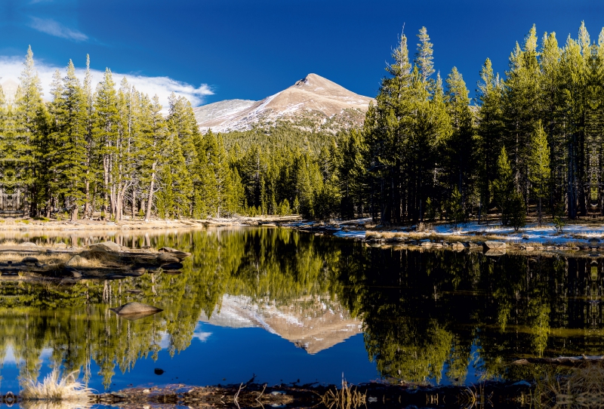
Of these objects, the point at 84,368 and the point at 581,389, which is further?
the point at 84,368

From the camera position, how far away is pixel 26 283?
1708 centimetres

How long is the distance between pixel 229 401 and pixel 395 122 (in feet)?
151

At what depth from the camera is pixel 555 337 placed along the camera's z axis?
10133mm

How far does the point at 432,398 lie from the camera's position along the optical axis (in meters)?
6.79

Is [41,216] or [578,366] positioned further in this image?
[41,216]

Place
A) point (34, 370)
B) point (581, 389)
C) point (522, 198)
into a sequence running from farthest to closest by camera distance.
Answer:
point (522, 198)
point (34, 370)
point (581, 389)

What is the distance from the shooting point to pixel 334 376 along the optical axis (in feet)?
26.6

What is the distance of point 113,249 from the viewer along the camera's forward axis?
24.8 m

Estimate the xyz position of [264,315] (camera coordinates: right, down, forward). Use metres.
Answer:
(-1.25, 3.73, 13.33)

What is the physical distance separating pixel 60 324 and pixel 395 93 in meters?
47.4

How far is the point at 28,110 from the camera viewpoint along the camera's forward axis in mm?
52031

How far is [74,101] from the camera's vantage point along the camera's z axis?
50.7m

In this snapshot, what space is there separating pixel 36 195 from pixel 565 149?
6583cm

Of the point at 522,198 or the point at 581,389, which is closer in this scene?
the point at 581,389

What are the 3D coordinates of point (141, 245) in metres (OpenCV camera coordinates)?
(-13.13, 3.37, 32.53)

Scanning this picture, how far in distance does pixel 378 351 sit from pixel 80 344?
23.4 feet

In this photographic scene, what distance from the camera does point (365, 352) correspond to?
9.52 m

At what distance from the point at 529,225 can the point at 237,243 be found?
2949cm

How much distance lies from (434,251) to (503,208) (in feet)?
38.9

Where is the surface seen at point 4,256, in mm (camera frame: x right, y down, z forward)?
(-16464, 2900, 21969)

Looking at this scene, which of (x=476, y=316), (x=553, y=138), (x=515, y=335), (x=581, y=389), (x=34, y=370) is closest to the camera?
(x=581, y=389)

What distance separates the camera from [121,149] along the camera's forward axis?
2233 inches
